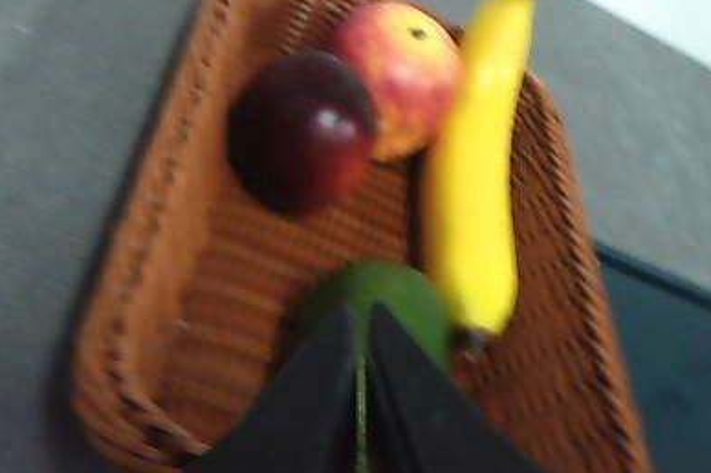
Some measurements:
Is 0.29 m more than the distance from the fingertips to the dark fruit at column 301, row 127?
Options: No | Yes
Yes
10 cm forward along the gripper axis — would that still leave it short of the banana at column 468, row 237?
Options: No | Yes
Yes
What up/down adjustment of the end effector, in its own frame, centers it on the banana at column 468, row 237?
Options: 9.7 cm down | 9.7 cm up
9.7 cm down
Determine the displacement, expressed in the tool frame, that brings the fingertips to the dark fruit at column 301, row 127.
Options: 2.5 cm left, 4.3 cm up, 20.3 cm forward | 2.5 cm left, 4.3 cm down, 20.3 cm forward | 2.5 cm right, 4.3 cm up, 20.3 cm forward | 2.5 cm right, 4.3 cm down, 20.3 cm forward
2.5 cm left, 4.3 cm down, 20.3 cm forward
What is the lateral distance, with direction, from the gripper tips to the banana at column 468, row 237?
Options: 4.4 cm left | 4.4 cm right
4.4 cm right
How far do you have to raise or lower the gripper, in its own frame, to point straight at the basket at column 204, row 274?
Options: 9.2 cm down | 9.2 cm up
9.2 cm down
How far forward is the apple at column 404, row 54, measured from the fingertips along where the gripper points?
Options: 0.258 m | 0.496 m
0.258 m
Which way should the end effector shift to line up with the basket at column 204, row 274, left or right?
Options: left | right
left
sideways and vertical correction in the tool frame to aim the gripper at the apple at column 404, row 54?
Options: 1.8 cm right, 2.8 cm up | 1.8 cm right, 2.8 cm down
1.8 cm right, 2.8 cm down
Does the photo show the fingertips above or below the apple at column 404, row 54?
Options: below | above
below
